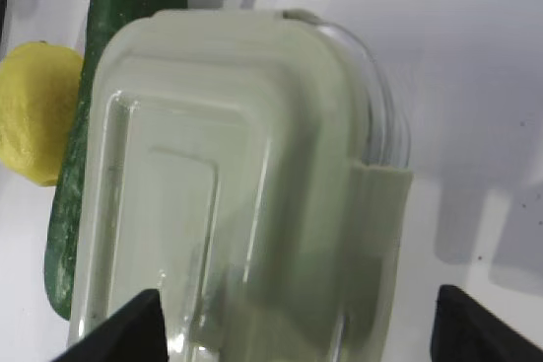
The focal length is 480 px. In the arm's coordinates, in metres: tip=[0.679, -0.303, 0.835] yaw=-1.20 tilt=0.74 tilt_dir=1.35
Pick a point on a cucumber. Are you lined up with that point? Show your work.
Cucumber: at (108, 15)
Going straight down, the gripper lands at: (296, 320)
Gap right in the picture ≈ -0.094 m
Gap up in the picture ≈ 0.099 m
Picture right, in the arm's axes = (cos(yaw), sin(yaw)) = (cos(-1.20), sin(-1.20)) = (0.362, -0.932)
Picture up, in the arm's axes = (-sin(yaw), cos(yaw)) = (0.932, 0.362)
Move = gap right * picture right + gap up * picture up = -0.094 * (0.362, -0.932) + 0.099 * (0.932, 0.362) = (0.058, 0.123) m
New position = tip + move = (0.679, -0.303) + (0.058, 0.123) = (0.737, -0.180) m
Length of the move = sqrt(0.058^2 + 0.123^2) = 0.136 m
Lined up (within 0.02 m)? 0.136 >= 0.02, so no
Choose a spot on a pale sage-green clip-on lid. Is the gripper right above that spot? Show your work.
Pale sage-green clip-on lid: at (242, 196)
Going straight down, the gripper lands at: (296, 320)
Gap right in the picture ≈ -0.004 m
Gap up in the picture ≈ 0.032 m
Picture right, in the arm's axes = (cos(yaw), sin(yaw)) = (cos(-1.20), sin(-1.20)) = (0.362, -0.932)
Picture up, in the arm's axes = (-sin(yaw), cos(yaw)) = (0.932, 0.362)
Move = gap right * picture right + gap up * picture up = -0.004 * (0.362, -0.932) + 0.032 * (0.932, 0.362) = (0.028, 0.015) m
New position = tip + move = (0.679, -0.303) + (0.028, 0.015) = (0.707, -0.288) m
Length of the move = sqrt(0.028^2 + 0.015^2) = 0.032 m
Lined up (within 0.02 m)? 0.032 >= 0.02, so no
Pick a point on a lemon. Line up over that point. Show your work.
Lemon: at (38, 74)
Going straight down, the gripper lands at: (296, 320)
Gap right in the picture ≈ -0.162 m
Gap up in the picture ≈ 0.089 m
Picture right, in the arm's axes = (cos(yaw), sin(yaw)) = (cos(-1.20), sin(-1.20)) = (0.362, -0.932)
Picture up, in the arm's axes = (-sin(yaw), cos(yaw)) = (0.932, 0.362)
Move = gap right * picture right + gap up * picture up = -0.162 * (0.362, -0.932) + 0.089 * (0.932, 0.362) = (0.024, 0.183) m
New position = tip + move = (0.679, -0.303) + (0.024, 0.183) = (0.703, -0.120) m
Length of the move = sqrt(0.024^2 + 0.183^2) = 0.185 m
Lined up before moving (within 0.02 m)? 0.185 >= 0.02, so no
